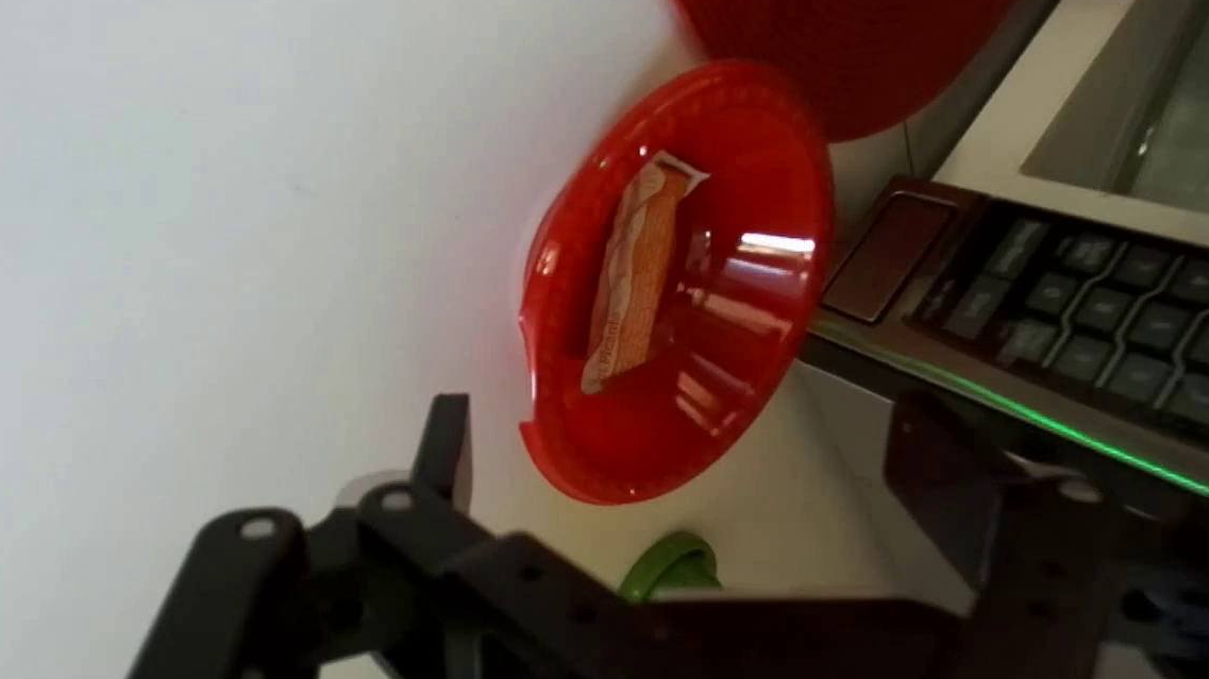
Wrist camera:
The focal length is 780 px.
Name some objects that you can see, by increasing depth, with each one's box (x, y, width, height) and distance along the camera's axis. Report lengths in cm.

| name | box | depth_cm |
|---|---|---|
| orange snack packet | [581, 152, 128, 242] | 27.3 |
| red plastic bowl | [520, 61, 313, 443] | 28.8 |

